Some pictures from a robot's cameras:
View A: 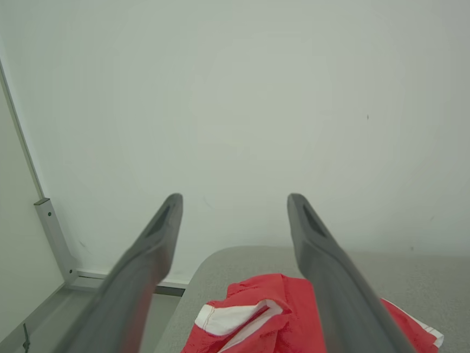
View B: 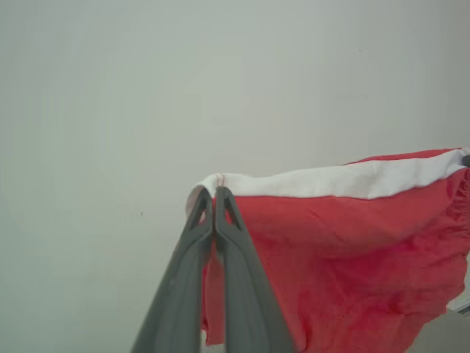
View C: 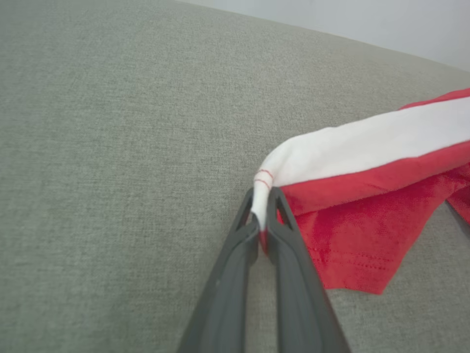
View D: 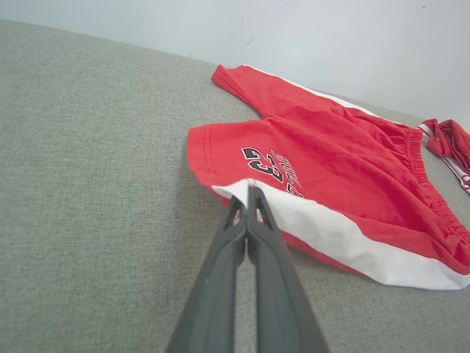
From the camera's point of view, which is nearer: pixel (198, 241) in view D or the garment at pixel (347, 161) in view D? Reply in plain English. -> It looks like pixel (198, 241) in view D is nearer.
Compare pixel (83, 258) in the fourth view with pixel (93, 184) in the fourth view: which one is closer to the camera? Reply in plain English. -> The nearer one is pixel (83, 258) in the fourth view.
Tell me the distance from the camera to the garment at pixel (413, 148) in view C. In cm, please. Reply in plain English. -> The camera is 11.1 cm from the garment at pixel (413, 148) in view C.
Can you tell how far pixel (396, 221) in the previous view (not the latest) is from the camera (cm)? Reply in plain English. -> Around 12.9 cm.
